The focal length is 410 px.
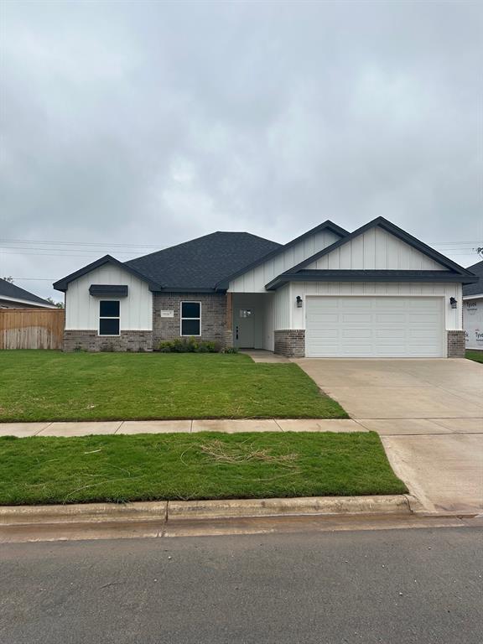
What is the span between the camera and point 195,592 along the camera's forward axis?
3.07 m

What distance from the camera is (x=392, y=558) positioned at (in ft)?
11.8

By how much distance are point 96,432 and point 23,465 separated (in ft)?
5.25

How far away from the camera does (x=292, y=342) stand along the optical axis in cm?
1517

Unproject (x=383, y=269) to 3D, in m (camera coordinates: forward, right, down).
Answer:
(15.88, 5.55, -2.05)

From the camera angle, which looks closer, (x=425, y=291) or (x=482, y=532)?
(x=482, y=532)

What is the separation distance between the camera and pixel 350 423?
760 centimetres

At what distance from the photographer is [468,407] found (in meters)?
8.94

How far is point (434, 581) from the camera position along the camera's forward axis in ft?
10.6

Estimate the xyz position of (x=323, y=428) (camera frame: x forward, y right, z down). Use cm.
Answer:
(726, 146, 190)

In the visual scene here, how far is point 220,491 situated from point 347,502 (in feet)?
4.67

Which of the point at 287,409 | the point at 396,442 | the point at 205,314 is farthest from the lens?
the point at 205,314

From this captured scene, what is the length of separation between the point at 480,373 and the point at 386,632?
11883 millimetres

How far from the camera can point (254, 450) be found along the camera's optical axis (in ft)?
19.3

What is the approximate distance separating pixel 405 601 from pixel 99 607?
7.29 ft

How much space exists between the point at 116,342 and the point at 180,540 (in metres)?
14.8

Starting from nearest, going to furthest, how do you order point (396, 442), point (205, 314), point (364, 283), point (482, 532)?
point (482, 532), point (396, 442), point (364, 283), point (205, 314)

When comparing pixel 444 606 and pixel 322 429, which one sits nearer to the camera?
pixel 444 606

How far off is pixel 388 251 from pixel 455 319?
12.0 feet

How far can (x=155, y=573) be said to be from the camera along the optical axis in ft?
10.9

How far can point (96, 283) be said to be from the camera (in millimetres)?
17844

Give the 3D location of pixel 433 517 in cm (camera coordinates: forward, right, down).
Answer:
(440, 208, 212)
